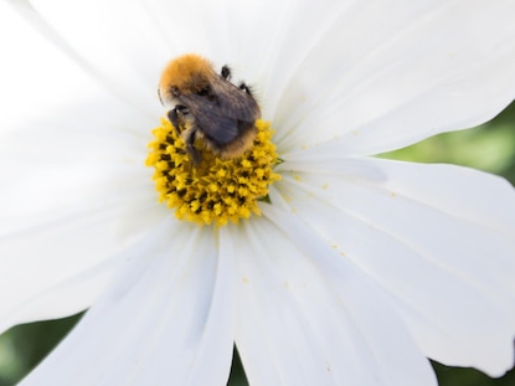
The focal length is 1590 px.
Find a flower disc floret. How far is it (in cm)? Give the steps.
Location: (212, 178)
Opposite edges: (145, 163), (278, 179)
Span in the image = √((278 − 145)² + (179 − 163)²) = 134 px
Physical span ≈ 1.4 cm
Depth = focal length × physical span ÷ span in the image = 1590 × 1.4 ÷ 134 = 16.6 cm
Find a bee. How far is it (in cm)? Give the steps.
Location: (209, 107)
Opposite edges: (169, 62), (247, 149)
Span in the image = √((247 − 169)² + (149 − 62)²) = 117 px
Physical span ≈ 1.1 cm
Depth = focal length × physical span ÷ span in the image = 1590 × 1.1 ÷ 117 = 14.9 cm
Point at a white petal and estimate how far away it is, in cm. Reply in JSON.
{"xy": [16, 263], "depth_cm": 16.5}
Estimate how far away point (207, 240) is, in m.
0.167
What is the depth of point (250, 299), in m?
0.160
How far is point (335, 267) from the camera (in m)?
0.152
